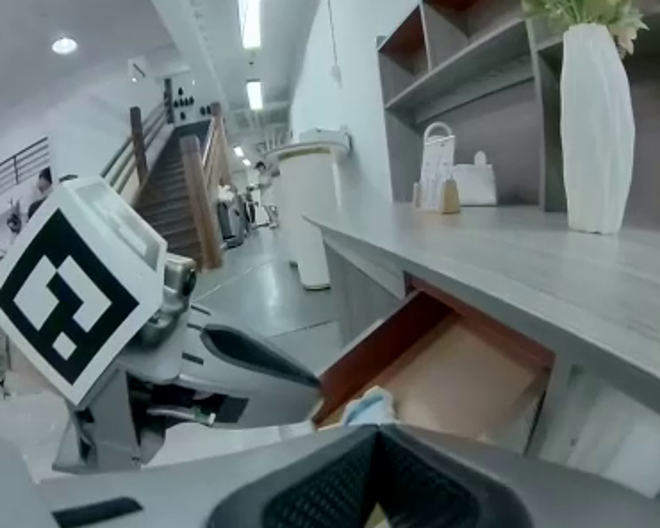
Q: How far back from the lens is pixel x=470, y=115 (m)? Answer in a sentence.
A: It's 0.63 m away.
Q: Please estimate how far pixel x=295, y=247 lies from pixel x=470, y=115. In m, please. Answer in a sentence.
A: That's roughly 1.12 m.
Q: For pixel x=166, y=218 and pixel x=286, y=277, which is farther from the camera? Answer in a sentence.
A: That would be pixel x=166, y=218.
Q: From pixel x=368, y=120, how far is pixel x=286, y=277 (m)? Tell me briefly.
A: 1.16 m
